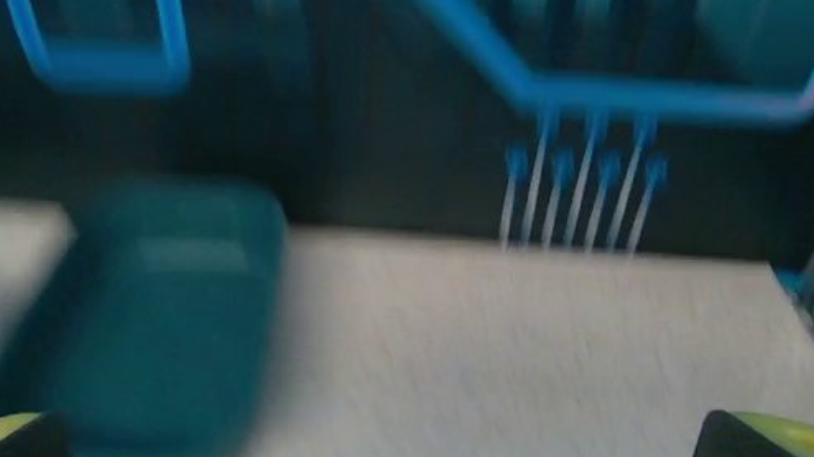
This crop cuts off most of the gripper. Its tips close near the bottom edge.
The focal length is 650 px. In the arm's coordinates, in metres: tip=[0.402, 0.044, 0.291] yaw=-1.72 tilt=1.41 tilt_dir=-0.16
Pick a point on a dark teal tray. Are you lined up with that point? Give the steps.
Dark teal tray: pixel (148, 316)
Spot straight below the gripper: below the picture
Gap right in the picture: about -0.166 m
Gap up in the picture: about 0.293 m
Picture right, in the arm's axes = (cos(yaw), sin(yaw)) = (cos(-1.72), sin(-1.72)) = (-0.149, -0.989)
Picture up, in the arm's axes = (-sin(yaw), cos(yaw)) = (0.989, -0.149)
Move = gap right * picture right + gap up * picture up = -0.166 * (-0.149, -0.989) + 0.293 * (0.989, -0.149) = (0.315, 0.121) m
New position = tip + move = (0.402, 0.044) + (0.315, 0.121) = (0.717, 0.165) m
Length of the move = sqrt(0.315^2 + 0.121^2) = 0.337 m
Lined up (within 0.02 m)? 0.337 >= 0.02, so no
